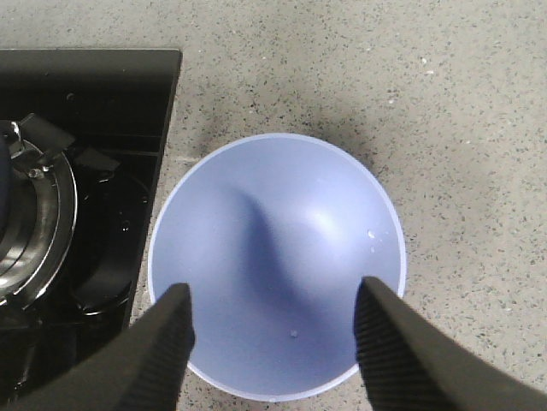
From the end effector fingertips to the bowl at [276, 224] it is 186mm.
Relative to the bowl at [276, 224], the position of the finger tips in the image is lower.
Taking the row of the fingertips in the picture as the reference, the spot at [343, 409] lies below it.
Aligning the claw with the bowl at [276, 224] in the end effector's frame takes 2mm to the right and 55mm down.
